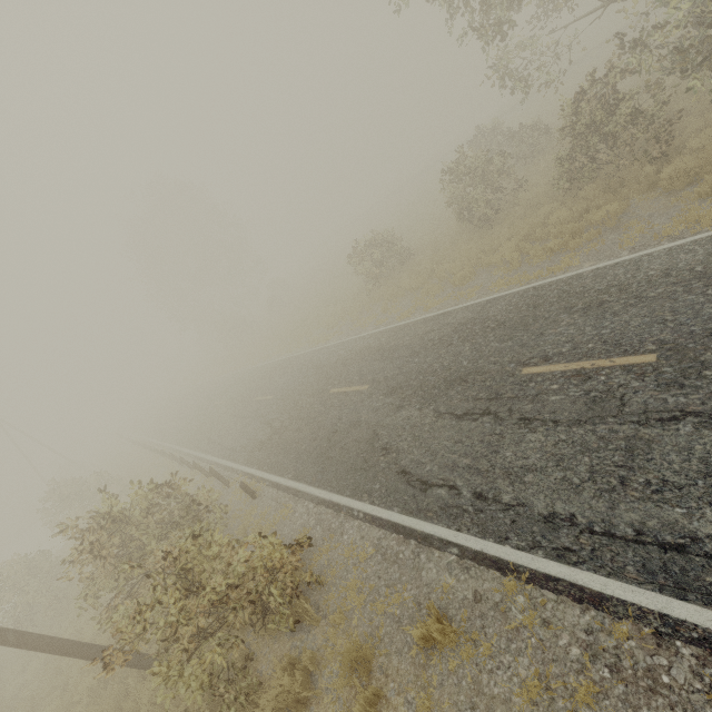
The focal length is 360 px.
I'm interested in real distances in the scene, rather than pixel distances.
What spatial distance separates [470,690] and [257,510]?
7.86 metres

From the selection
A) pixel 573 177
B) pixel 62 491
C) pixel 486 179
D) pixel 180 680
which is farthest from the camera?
pixel 62 491

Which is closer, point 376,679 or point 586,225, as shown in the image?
point 376,679

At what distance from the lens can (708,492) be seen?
13.5 feet

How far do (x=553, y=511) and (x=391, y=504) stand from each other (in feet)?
10.3

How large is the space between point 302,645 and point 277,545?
1754mm

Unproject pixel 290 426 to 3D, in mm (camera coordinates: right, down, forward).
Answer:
(-2427, 2634, 13273)

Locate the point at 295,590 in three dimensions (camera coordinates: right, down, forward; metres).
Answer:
(-1.15, 4.44, 6.75)

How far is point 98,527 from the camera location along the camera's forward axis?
8586mm

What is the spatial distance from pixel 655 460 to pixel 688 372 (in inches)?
61.8

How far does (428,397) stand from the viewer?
896 cm

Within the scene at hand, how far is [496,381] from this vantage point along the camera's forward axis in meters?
7.79

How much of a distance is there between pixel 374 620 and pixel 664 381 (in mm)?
5904

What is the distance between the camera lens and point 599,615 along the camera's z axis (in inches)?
161

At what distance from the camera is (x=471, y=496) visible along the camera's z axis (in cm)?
614

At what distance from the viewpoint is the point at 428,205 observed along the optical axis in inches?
1160

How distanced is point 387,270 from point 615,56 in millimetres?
12510

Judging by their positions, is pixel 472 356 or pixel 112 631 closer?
pixel 112 631

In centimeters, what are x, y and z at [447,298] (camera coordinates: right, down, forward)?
(343, -214, 1331)

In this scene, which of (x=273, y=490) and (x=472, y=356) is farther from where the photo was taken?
(x=273, y=490)

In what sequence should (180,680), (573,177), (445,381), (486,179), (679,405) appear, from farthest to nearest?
(486,179), (573,177), (445,381), (180,680), (679,405)

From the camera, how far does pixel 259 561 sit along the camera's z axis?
21.9 ft
